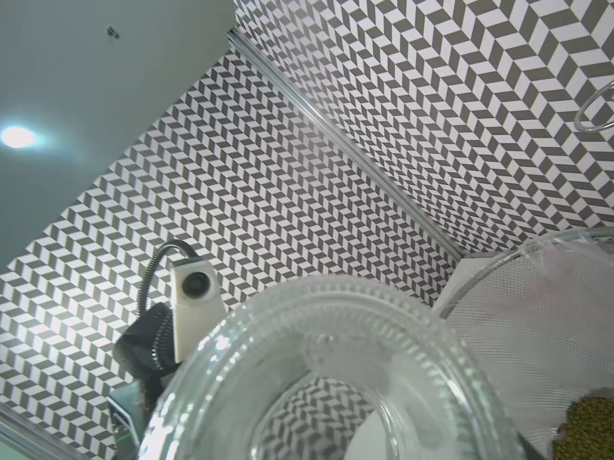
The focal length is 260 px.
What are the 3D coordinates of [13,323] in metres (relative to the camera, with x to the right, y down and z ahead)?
(-0.669, 0.199, 0.598)

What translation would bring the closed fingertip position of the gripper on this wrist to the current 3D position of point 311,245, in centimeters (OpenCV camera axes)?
(1.3, -1.1, 65.1)

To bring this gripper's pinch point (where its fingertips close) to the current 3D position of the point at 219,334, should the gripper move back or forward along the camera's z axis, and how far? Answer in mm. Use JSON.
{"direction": "back", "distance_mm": 30}

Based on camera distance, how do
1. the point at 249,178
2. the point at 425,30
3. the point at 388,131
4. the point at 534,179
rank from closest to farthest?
the point at 425,30 → the point at 534,179 → the point at 388,131 → the point at 249,178

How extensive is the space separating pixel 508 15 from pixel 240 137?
0.602m

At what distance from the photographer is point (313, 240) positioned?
747 mm

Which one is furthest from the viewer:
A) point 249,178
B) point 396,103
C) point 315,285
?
point 249,178

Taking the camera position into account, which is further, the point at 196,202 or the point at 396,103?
the point at 196,202

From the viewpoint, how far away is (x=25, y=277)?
60.9cm

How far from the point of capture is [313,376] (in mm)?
82

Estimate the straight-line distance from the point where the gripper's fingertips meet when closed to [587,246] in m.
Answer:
0.267

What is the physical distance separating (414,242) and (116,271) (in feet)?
2.718

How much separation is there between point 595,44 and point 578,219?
0.308 m

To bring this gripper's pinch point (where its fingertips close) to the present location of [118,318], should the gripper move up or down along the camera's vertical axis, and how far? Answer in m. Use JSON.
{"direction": "down", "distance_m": 0.151}

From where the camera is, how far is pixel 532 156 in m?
0.434

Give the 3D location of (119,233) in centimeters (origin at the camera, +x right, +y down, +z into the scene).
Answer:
(-46.8, 0.9, 65.4)

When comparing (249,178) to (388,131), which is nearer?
(388,131)

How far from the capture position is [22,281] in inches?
23.90

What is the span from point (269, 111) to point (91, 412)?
0.834 metres

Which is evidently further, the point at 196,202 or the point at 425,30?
the point at 196,202

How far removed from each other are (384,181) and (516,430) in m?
0.773

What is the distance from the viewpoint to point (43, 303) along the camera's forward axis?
61.1 cm

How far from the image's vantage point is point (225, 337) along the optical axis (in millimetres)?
64

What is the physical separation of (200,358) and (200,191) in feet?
2.302

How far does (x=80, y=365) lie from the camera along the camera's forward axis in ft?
2.019

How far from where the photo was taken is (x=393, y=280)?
78.5 centimetres

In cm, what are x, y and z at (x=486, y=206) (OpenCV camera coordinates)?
(42.3, -5.2, 59.9)
